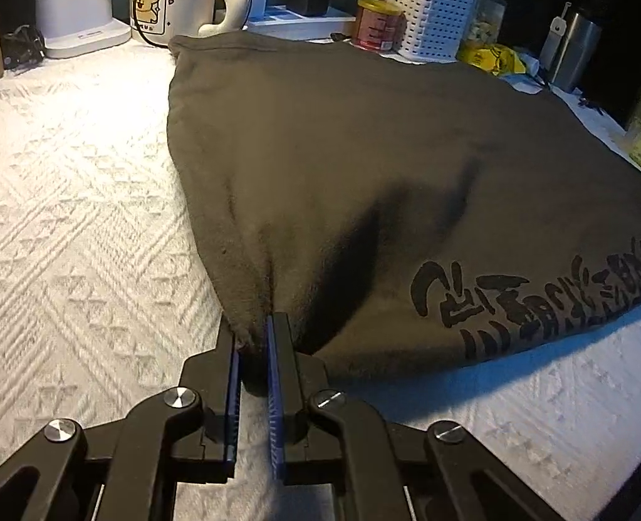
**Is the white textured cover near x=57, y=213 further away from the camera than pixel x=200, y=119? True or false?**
False.

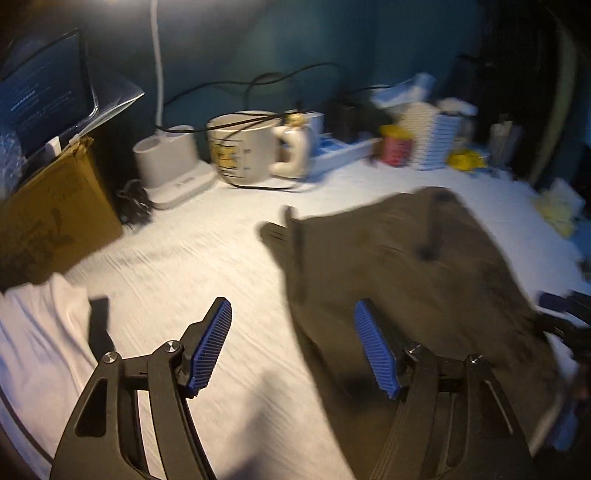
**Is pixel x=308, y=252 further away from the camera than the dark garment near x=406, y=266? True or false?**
True.

